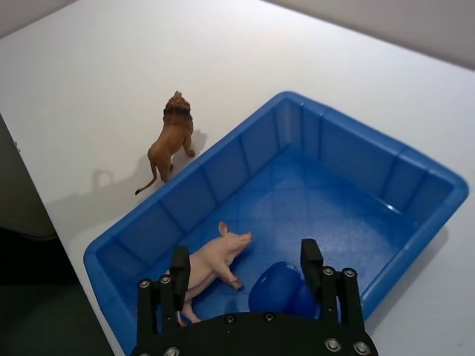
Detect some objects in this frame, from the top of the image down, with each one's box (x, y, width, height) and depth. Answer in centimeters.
- brown toy lion: [135, 91, 60, 104]; 33.1 cm
- blue plastic object: [84, 93, 384, 261]; 32.3 cm
- pink toy pig: [182, 222, 70, 101]; 24.8 cm

